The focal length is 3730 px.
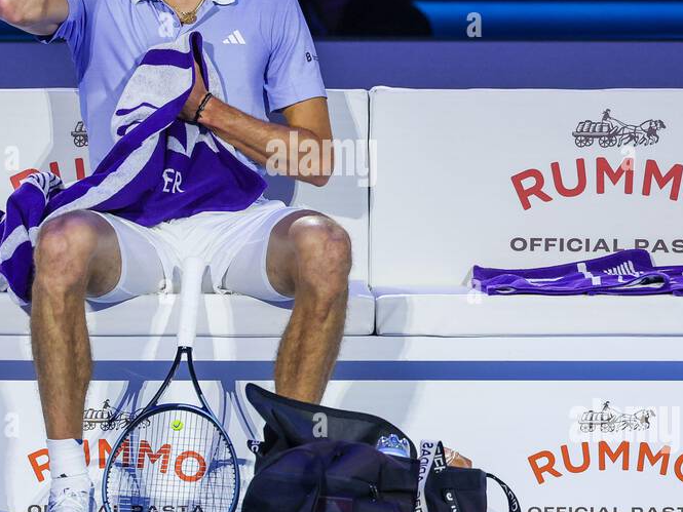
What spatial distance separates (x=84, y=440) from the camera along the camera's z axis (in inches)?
332

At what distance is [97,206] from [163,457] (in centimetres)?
77

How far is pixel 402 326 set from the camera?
337 inches

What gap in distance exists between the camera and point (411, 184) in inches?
388

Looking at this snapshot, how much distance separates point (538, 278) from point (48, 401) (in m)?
1.51

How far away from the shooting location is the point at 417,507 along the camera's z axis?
7.87m

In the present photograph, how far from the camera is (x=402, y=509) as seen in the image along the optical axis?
783 centimetres

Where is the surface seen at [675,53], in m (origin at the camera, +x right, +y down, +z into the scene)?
(0.98, -0.59, 10.94)

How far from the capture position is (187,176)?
8887 millimetres

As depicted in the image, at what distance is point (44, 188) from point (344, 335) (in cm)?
82

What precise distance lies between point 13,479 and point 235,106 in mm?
1205

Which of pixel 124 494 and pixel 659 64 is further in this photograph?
pixel 659 64

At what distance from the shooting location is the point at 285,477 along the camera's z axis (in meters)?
7.81

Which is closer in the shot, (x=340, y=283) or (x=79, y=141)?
(x=340, y=283)

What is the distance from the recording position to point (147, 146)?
8.66m

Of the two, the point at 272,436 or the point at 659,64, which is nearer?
the point at 272,436

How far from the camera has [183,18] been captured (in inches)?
368

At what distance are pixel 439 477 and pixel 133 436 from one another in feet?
2.36

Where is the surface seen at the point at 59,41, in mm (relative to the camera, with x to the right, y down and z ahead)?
(-823, -626, 10871)

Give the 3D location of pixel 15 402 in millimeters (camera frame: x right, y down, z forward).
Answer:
(-745, 336, 8540)

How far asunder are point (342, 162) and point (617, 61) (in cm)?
137
